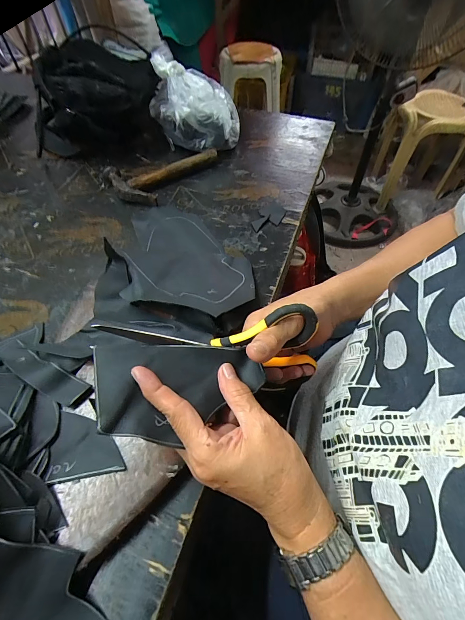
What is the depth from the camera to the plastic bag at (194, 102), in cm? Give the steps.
Edges: (154, 52), (234, 147)
Physical span parallel to the image plane ≈ 23.1 cm
Span in pixels = √((234 - 154)² + (147 - 52)²) = 124 px
Focal length ≈ 300 px
Distance from the camera = focal length · physical span / span in pixels = 300 · 23.1 / 124 = 55.9 cm
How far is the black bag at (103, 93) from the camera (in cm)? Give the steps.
Edges: (78, 29), (78, 149)
Physical span parallel to the image plane ≈ 22.7 cm
Span in pixels = 149 - 29 = 120 px
Distance from the camera = focal length · physical span / span in pixels = 300 · 22.7 / 120 = 56.8 cm
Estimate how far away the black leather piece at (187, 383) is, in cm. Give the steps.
Edges: (94, 371), (265, 382)
Physical span parallel to the image plane ≈ 13.4 cm
Span in pixels = √((265 - 94)² + (382 - 371)²) = 171 px
Distance from the camera = focal length · physical span / span in pixels = 300 · 13.4 / 171 = 23.5 cm
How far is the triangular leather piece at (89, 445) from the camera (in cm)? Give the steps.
Edges: (47, 468), (126, 468)
Physical span parallel to the image plane ≈ 6.9 cm
Span in pixels = 126 - 47 = 79 px
Distance from the camera = focal length · physical span / span in pixels = 300 · 6.9 / 79 = 26.2 cm
